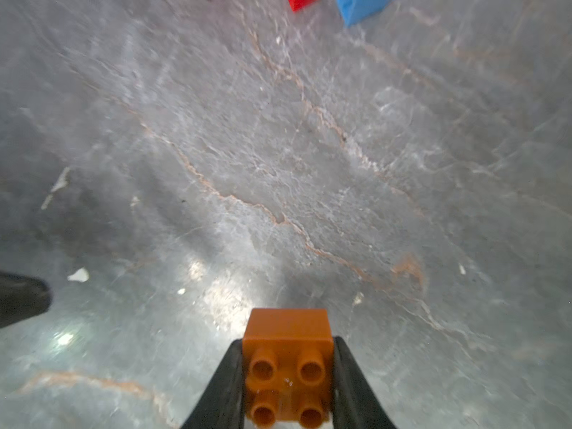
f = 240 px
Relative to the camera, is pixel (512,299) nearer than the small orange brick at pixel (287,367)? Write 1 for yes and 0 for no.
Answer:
0
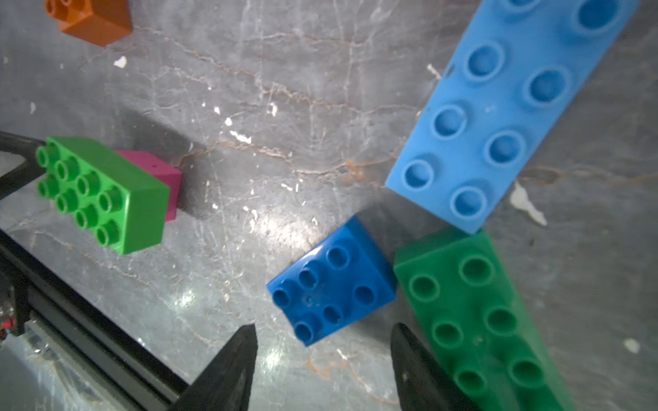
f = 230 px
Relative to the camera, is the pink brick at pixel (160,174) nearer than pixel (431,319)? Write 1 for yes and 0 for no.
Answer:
0
